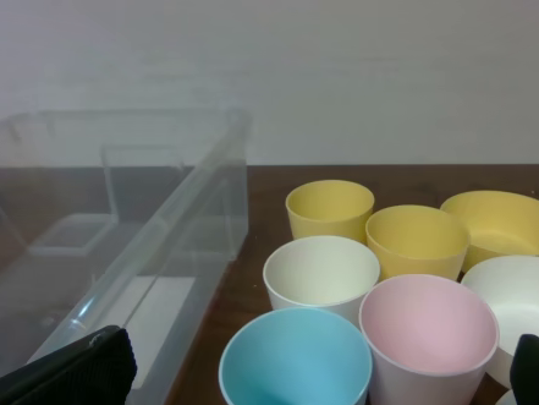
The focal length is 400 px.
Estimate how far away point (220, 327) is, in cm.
33.5
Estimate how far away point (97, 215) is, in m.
0.486
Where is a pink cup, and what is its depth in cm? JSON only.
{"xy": [430, 330], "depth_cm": 26.1}
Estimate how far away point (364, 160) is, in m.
0.617
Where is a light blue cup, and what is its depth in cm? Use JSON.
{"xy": [297, 355], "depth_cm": 24.4}
